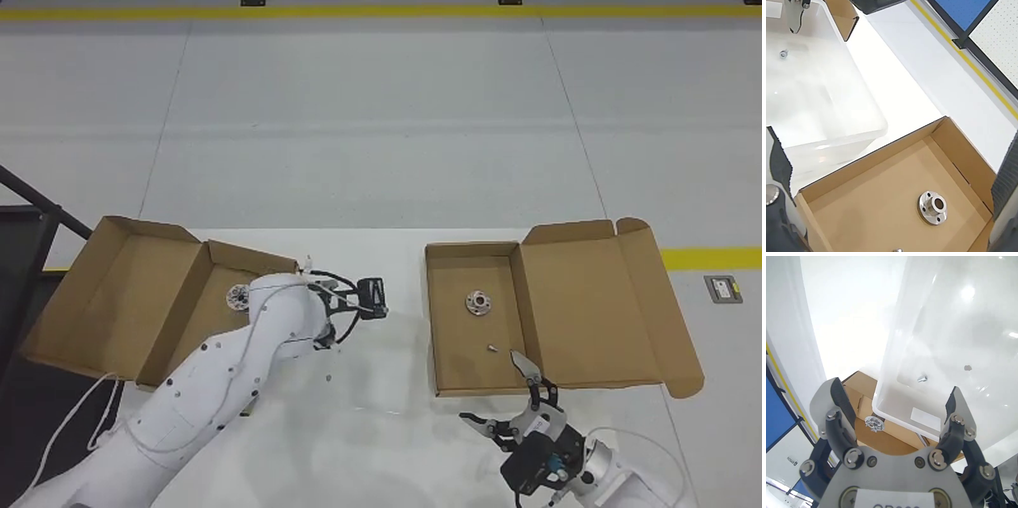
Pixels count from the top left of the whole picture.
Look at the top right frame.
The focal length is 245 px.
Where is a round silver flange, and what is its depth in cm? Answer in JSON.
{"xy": [931, 206], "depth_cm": 37.4}
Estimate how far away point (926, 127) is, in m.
0.416
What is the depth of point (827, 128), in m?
0.377
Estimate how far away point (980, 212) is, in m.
0.429
